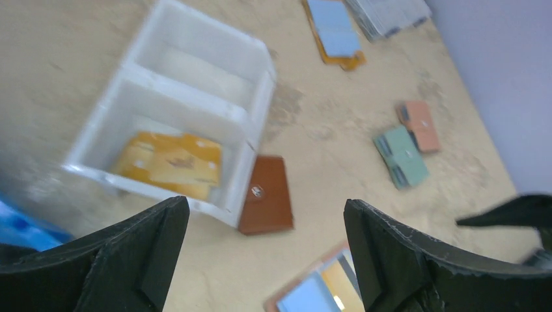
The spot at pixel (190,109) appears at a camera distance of 0.329 meters.
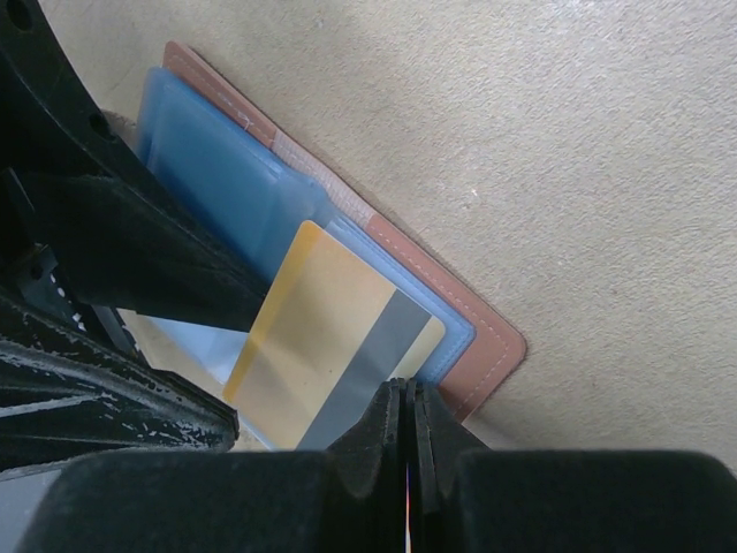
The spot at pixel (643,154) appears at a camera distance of 0.105 meters.
